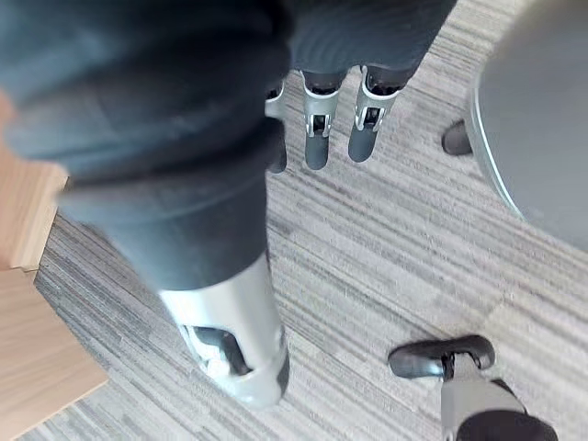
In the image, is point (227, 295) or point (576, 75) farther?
point (576, 75)

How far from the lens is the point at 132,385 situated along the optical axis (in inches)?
30.42

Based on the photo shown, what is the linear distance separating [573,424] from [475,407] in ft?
1.195

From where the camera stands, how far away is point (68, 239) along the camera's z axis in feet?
2.647

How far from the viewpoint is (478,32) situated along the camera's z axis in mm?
492

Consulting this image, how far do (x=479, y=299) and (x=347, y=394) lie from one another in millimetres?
328

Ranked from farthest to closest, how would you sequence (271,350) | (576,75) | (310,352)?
(310,352) > (576,75) > (271,350)

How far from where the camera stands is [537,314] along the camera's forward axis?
49.1cm

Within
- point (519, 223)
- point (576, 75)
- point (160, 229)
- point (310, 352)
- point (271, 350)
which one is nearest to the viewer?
point (160, 229)

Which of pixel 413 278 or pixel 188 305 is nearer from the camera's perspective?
pixel 188 305

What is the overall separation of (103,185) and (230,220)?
0.020 meters

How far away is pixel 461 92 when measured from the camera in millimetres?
505

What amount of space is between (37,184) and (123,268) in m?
0.321

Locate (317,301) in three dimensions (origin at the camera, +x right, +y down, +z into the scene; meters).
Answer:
(0.069, 0.153, 0.603)

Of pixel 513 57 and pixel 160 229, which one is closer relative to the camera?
pixel 160 229

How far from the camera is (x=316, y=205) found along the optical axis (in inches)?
23.21

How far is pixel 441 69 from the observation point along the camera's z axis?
512 mm

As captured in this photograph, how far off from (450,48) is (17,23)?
25.86 inches

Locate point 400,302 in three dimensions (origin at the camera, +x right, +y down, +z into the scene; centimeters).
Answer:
(22.8, 14.2, 55.5)

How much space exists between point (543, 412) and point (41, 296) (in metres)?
1.196

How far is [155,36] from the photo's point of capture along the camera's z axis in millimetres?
35

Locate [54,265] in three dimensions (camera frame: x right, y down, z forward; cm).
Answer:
(-69.0, 10.3, 83.1)

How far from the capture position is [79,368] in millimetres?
689
